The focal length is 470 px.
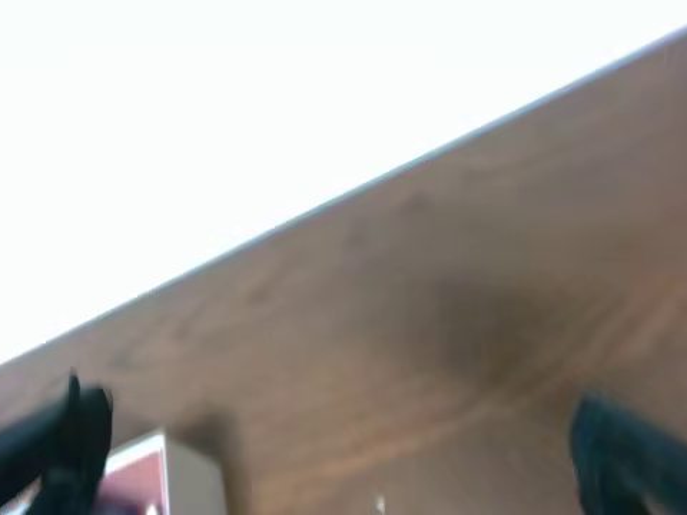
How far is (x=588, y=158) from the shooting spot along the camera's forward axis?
1.704 feet

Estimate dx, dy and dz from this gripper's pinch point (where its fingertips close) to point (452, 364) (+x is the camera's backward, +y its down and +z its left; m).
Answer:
(-0.334, 0.064, -0.102)

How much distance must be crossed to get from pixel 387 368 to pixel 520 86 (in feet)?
1.287

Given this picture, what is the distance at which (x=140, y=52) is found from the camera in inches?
17.34

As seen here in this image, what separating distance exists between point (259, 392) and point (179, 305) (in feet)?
0.647

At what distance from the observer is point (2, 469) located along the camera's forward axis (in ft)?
0.215

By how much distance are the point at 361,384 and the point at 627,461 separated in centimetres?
38.4

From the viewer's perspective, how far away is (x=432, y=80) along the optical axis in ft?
1.786

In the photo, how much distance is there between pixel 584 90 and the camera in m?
0.589

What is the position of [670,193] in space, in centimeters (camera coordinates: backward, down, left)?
(-45.7, -6.3, -32.2)

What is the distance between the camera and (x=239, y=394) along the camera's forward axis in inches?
19.37

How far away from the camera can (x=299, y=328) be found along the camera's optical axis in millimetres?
519

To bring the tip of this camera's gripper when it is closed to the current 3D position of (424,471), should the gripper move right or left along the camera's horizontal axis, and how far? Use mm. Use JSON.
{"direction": "right", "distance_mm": 67}

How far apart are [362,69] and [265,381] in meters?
0.355

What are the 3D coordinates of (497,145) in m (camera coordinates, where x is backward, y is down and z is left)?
(-0.585, -0.141, -0.194)

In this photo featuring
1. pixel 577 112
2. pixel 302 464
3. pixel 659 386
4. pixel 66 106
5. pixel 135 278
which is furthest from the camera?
pixel 135 278

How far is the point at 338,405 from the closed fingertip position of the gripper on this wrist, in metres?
0.365

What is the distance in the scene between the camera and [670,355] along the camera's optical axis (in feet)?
1.211

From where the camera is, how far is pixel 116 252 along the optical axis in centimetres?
59.2

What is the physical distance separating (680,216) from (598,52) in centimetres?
26.0

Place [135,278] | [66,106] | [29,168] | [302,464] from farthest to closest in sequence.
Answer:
[135,278], [29,168], [66,106], [302,464]

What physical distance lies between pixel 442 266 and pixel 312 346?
164mm

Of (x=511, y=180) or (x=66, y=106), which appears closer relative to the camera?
(x=66, y=106)

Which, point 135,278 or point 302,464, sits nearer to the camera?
point 302,464

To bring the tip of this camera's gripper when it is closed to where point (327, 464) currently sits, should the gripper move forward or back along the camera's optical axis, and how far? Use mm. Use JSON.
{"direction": "forward", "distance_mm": 318}

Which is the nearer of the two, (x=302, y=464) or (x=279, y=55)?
(x=302, y=464)

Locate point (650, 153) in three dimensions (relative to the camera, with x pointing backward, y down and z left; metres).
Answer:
(-0.494, -0.111, -0.327)
